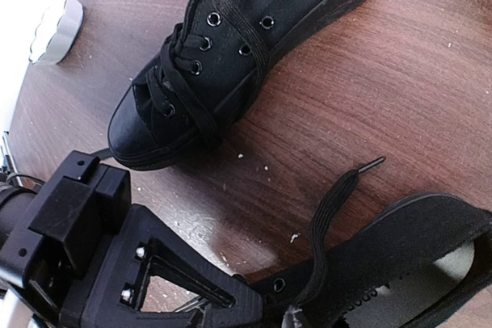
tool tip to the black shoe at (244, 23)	13.6 centimeters
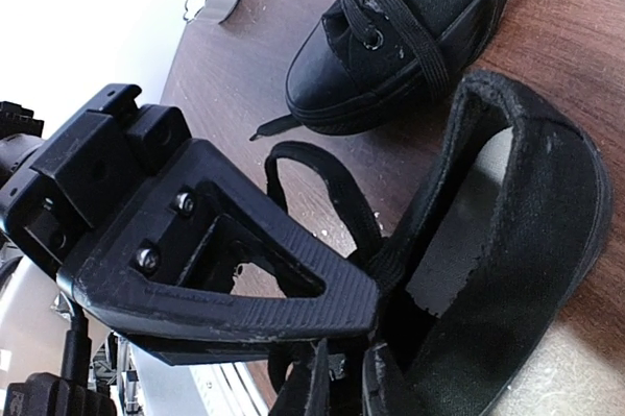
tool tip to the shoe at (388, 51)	12.2 centimeters
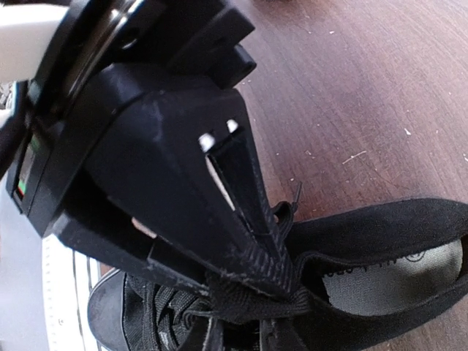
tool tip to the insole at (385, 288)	7.5 centimeters
